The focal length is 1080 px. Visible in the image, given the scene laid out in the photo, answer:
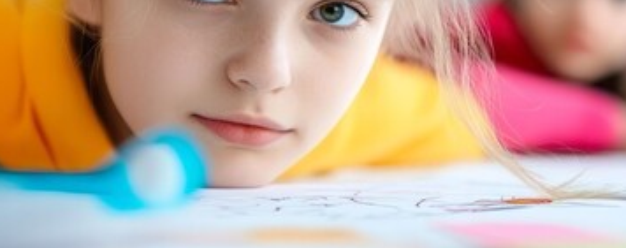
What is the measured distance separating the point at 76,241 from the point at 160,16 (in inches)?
9.4

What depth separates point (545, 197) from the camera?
54 cm

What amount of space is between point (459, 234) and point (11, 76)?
37 centimetres

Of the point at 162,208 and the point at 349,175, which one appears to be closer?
the point at 162,208

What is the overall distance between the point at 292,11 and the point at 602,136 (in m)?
0.74

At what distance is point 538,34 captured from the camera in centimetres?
138

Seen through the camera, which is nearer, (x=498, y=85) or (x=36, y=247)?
(x=36, y=247)

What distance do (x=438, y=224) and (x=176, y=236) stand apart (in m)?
0.11

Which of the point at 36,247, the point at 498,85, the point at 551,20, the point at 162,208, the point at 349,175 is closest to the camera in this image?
the point at 36,247

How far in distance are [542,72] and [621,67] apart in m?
0.12

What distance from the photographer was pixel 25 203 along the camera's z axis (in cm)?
33

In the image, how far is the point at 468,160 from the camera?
3.24ft

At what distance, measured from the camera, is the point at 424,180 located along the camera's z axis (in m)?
0.70

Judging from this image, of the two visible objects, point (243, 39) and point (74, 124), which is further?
point (74, 124)

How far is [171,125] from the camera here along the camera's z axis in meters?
0.57

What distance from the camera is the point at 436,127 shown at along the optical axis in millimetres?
962

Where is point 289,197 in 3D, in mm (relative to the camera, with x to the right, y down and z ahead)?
(-11, 36, 527)

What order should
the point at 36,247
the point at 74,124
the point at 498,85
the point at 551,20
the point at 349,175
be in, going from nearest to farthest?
the point at 36,247
the point at 74,124
the point at 349,175
the point at 498,85
the point at 551,20

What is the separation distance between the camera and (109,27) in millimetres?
589

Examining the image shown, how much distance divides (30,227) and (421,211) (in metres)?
0.19

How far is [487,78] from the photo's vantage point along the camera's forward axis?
2.89ft

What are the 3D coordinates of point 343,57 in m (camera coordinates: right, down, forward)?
(0.02, -0.04, 0.58)

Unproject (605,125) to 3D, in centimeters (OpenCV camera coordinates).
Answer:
(33, 0, 118)
